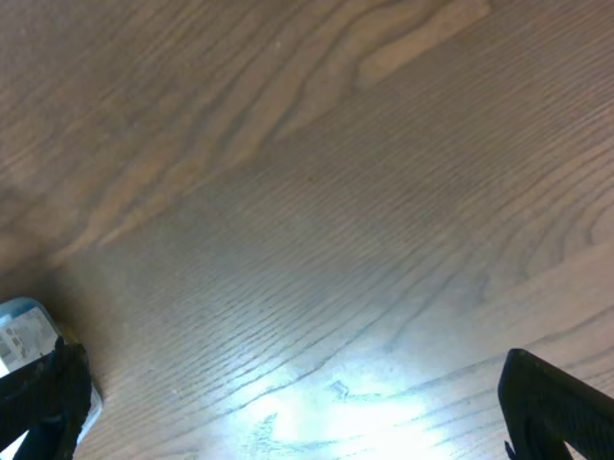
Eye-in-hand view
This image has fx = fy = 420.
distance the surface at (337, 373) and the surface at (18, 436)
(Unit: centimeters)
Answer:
Estimated: 27.0 cm.
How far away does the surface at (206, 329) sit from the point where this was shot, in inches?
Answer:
Roughly 12.4 in from the viewpoint.
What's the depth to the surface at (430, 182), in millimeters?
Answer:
I'd estimate 298 mm.
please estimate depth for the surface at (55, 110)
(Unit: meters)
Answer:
About 0.291 m.
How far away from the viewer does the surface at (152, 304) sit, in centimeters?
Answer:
31.3 cm from the camera.
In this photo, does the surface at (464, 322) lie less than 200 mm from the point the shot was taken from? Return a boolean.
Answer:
False
